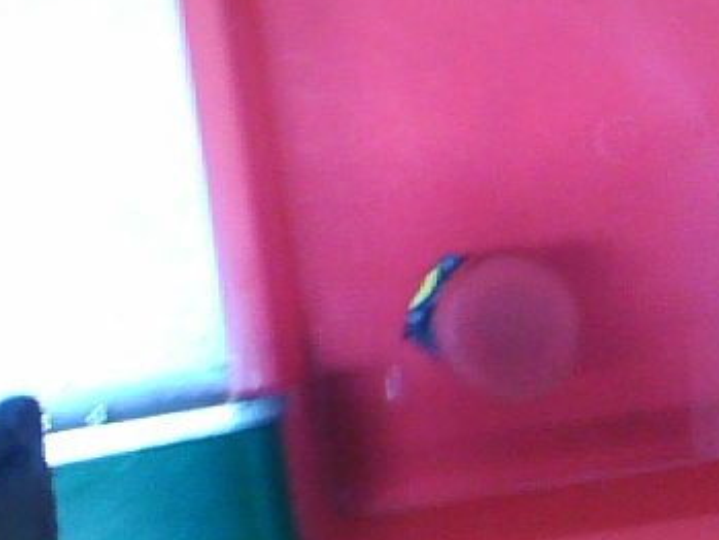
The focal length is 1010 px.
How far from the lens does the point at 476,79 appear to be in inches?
13.09

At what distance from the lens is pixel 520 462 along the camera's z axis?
1.071ft

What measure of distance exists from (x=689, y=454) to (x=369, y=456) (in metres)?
0.103

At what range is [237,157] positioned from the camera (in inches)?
11.56

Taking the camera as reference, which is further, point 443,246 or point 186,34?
point 443,246

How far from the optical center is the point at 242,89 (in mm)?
302

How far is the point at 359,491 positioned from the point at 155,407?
68 millimetres

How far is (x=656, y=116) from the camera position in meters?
0.335

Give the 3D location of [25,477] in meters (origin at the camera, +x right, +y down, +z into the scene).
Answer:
(-0.034, 0.021, 0.106)

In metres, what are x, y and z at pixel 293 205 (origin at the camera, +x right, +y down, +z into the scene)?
(-0.021, -0.021, 0.325)

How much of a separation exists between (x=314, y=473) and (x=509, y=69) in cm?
14.4

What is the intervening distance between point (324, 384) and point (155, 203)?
0.078 meters

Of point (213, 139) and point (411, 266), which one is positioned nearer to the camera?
point (213, 139)

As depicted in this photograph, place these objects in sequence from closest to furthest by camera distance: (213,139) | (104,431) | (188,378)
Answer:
(104,431), (213,139), (188,378)

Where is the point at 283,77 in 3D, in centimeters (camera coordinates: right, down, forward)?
(-2.5, -6.3, 32.7)

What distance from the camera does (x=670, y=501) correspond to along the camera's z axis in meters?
0.309

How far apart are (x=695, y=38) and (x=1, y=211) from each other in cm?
23.4

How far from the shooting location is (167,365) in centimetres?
32.0

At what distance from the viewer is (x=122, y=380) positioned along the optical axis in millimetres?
319

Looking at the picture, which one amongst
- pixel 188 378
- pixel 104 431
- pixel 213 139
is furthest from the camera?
pixel 188 378

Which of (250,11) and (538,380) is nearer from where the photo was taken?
(538,380)

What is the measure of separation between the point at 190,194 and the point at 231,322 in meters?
0.054

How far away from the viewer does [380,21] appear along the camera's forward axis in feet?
1.085
